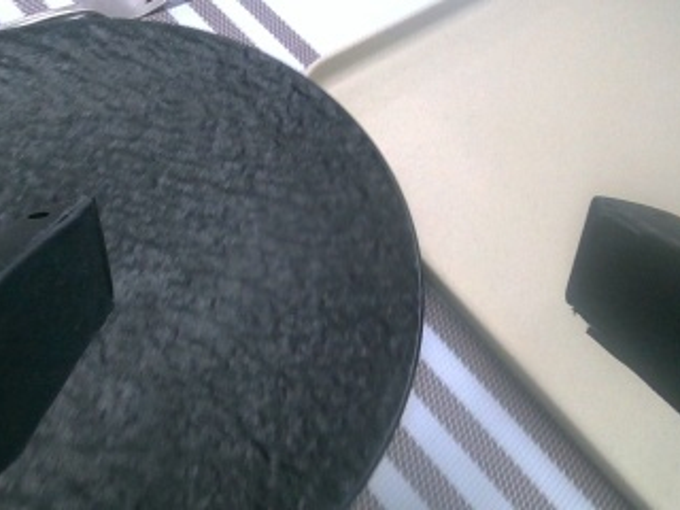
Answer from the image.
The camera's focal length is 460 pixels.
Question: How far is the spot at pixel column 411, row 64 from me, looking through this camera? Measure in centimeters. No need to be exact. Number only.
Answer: 23

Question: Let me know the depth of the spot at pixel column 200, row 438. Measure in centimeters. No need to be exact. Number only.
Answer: 13

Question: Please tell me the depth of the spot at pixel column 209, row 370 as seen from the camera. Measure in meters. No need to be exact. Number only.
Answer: 0.14

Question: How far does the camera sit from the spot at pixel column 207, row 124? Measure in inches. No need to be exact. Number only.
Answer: 7

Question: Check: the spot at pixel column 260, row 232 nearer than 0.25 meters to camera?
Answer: yep

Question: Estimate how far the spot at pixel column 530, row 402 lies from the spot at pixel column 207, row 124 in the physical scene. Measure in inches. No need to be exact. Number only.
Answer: 6

